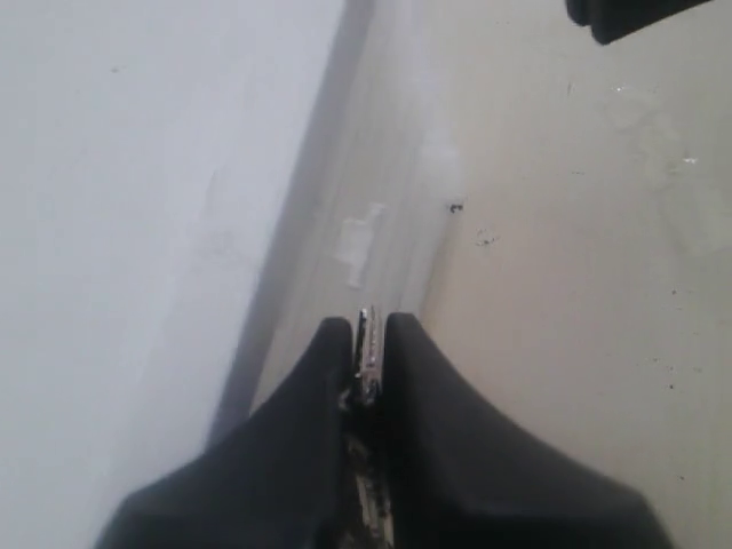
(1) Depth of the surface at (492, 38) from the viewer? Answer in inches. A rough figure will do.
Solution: From the lens, the surface at (492, 38) is about 16 in away.
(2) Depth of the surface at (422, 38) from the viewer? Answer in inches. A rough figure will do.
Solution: From the lens, the surface at (422, 38) is about 16 in away.
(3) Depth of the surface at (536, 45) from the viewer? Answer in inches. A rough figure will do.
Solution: From the lens, the surface at (536, 45) is about 15 in away.
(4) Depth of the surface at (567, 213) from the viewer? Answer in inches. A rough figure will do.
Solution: From the lens, the surface at (567, 213) is about 14 in away.
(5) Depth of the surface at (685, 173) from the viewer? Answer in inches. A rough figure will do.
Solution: From the lens, the surface at (685, 173) is about 13 in away.
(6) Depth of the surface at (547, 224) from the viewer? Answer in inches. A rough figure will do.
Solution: From the lens, the surface at (547, 224) is about 14 in away.
